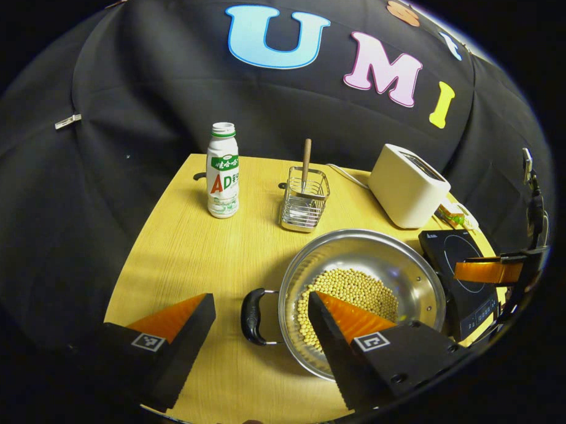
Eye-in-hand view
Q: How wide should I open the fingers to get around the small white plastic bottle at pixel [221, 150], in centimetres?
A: It measures about 5.4 centimetres.
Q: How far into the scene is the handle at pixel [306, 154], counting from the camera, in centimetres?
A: Maybe 38.3 centimetres.
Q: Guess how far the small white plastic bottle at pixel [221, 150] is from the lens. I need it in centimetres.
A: I'd estimate 29.7 centimetres.
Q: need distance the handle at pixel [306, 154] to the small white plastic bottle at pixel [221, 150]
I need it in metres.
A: Looks like 0.179 metres.
